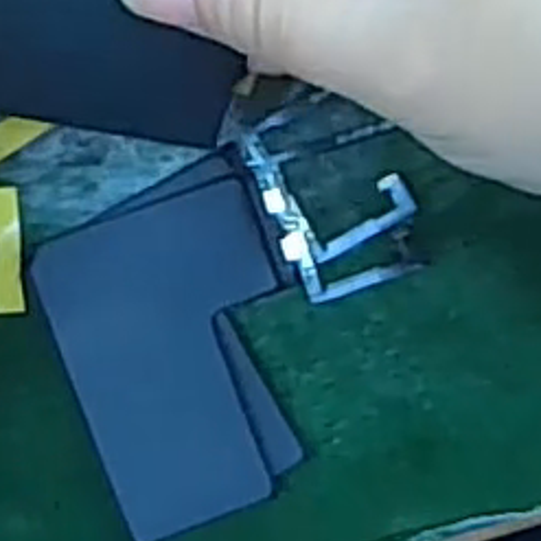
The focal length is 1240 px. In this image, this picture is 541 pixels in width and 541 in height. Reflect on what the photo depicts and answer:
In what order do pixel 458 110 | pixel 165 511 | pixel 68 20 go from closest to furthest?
1. pixel 458 110
2. pixel 68 20
3. pixel 165 511

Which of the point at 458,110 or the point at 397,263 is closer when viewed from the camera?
the point at 458,110

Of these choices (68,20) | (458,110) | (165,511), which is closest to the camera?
(458,110)

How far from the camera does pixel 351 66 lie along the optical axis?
0.194 meters

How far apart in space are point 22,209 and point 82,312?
2.9 centimetres

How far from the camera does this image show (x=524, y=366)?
312 mm

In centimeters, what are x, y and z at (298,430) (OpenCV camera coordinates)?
(0.7, 4.0, 30.8)

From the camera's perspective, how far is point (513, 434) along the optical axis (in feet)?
1.021

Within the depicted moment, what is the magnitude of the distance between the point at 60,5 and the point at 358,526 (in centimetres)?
15.2

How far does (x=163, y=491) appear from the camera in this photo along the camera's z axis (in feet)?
0.979

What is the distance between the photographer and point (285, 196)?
30.6 cm

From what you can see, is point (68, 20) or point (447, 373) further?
point (447, 373)

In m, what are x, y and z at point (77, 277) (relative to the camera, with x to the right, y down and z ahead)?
(-0.045, 0.002, 0.297)

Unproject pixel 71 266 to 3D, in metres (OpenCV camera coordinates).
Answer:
(-0.047, -0.001, 0.297)

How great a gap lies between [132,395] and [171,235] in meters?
0.039

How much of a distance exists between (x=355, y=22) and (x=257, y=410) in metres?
0.134

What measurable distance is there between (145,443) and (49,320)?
37 millimetres

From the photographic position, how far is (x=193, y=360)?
30.1 cm

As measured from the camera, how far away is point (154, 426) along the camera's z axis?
0.983 feet

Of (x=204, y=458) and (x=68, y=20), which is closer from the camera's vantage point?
(x=68, y=20)

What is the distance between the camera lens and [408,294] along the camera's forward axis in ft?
1.015

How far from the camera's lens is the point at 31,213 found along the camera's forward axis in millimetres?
305

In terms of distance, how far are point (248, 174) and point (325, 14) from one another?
0.110 metres
